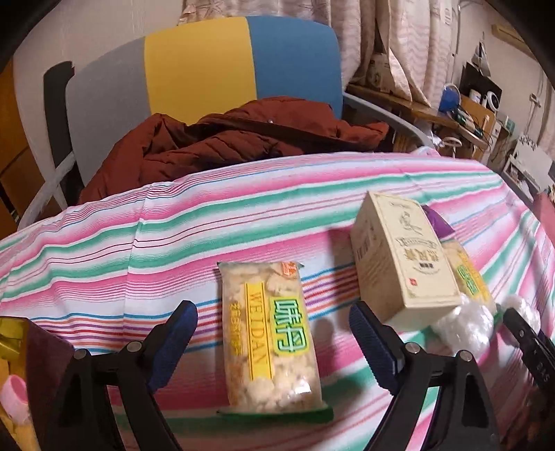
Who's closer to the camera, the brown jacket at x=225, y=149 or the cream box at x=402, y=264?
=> cream box
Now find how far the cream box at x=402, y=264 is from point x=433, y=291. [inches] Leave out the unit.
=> 1.0
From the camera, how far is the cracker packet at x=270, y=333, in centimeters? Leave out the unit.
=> 10.7
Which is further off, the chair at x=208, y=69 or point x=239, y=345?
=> chair at x=208, y=69
